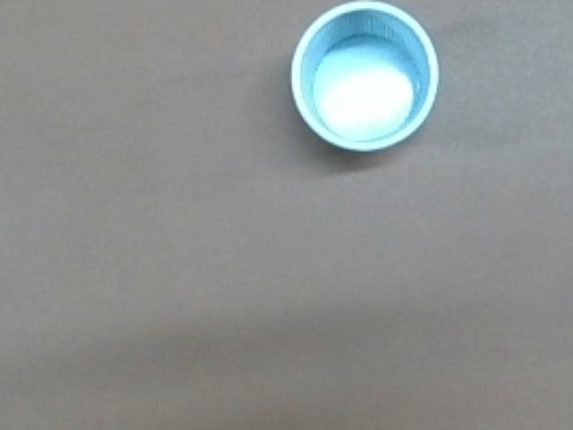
Depth to the spot at 386,269, please. [cm] Reply in plain English.
Answer: I'd estimate 61.1 cm.
Depth of the spot at 75,77 from the viewer (cm)? Reply in plain English.
Answer: Its depth is about 63.1 cm.
How much distance separates the camera from the spot at 231,222 (cm)? Reply in plain English.
Answer: Its depth is about 62.3 cm.
Between the spot at 214,22 and the spot at 75,77, how far is it (cm)? Reply in plain English.
Answer: Approximately 11.2 cm.
How far is the spot at 260,390 from me, looking through this camera (cm)? Reply in plain English.
Answer: Maybe 62.5 cm.
I'd like to know the distance between the spot at 260,390 and the spot at 320,260. [cm] Reply in plain English.
Answer: Just about 11.0 cm.
